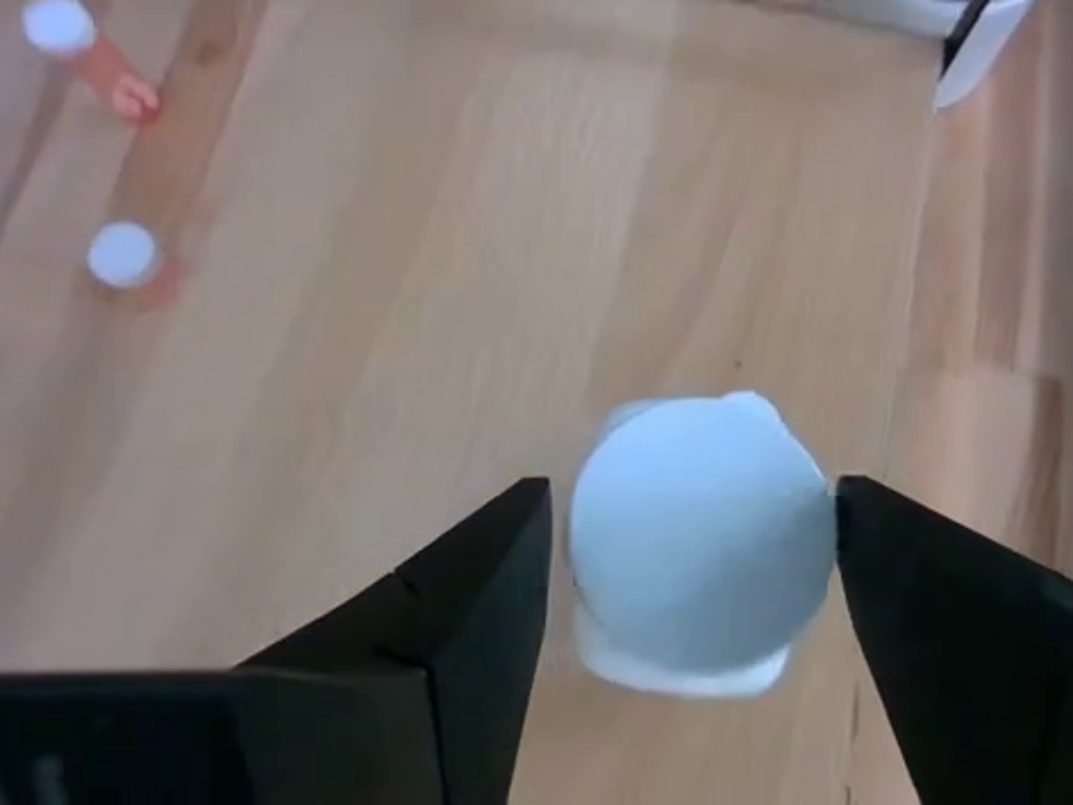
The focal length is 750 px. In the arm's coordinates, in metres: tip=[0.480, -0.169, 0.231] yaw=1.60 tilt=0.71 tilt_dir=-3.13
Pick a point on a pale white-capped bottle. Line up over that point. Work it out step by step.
Pale white-capped bottle: pixel (699, 540)
Spot straight below the gripper: (714, 519)
Offset right in the picture ≈ -0.002 m
Offset up in the picture ≈ -0.004 m
Picture right, in the arm's axes = (cos(yaw), sin(yaw)) = (cos(1.60), sin(1.60)) = (-0.029, 1.000)
Picture up, in the arm's axes = (-sin(yaw), cos(yaw)) = (-1.000, -0.029)
Move = offset right × picture right + offset up × picture up = -0.002 × (-0.029, 1.000) + (-0.004) × (-1.000, -0.029) = (0.004, -0.002) m
Target = tip + move = (0.480, -0.169) + (0.004, -0.002) = (0.484, -0.171) m
Distance to move = √(0.004² + (-0.002)²) = 0.004 m
Already lined up (within 0.02 m)? 0.004 < 0.02, so yes
